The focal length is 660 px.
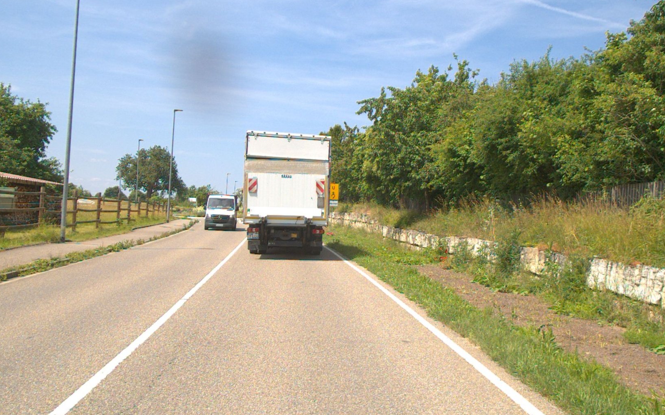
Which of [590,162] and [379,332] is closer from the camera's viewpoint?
[379,332]

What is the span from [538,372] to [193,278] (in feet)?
30.9

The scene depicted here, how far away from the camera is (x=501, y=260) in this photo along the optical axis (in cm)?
1521

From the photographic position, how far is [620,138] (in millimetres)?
14743

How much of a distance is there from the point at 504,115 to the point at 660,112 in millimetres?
5833

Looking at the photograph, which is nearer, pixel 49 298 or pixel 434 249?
pixel 49 298

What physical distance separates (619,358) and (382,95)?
2289 cm

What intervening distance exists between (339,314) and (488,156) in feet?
37.2

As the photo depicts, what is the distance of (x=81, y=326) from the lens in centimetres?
834

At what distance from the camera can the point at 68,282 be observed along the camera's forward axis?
1254cm

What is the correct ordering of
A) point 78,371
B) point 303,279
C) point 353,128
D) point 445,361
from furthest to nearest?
1. point 353,128
2. point 303,279
3. point 445,361
4. point 78,371

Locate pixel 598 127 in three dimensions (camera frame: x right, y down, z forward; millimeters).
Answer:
(6104, -1755, 15212)

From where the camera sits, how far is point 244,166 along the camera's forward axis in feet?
62.3

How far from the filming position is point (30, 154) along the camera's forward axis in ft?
139

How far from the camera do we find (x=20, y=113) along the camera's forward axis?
43.0 meters

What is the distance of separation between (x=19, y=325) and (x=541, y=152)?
47.5 ft

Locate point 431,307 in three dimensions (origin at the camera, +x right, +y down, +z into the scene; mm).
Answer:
(1538, 1486, 10258)

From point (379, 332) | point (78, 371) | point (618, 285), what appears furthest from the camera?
point (618, 285)

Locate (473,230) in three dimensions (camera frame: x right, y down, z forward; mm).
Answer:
(4269, 658, 19993)

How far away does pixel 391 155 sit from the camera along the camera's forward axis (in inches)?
1111

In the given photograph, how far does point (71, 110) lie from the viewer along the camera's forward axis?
2131 cm

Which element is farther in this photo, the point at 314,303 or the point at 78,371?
the point at 314,303

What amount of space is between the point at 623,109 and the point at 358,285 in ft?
24.5
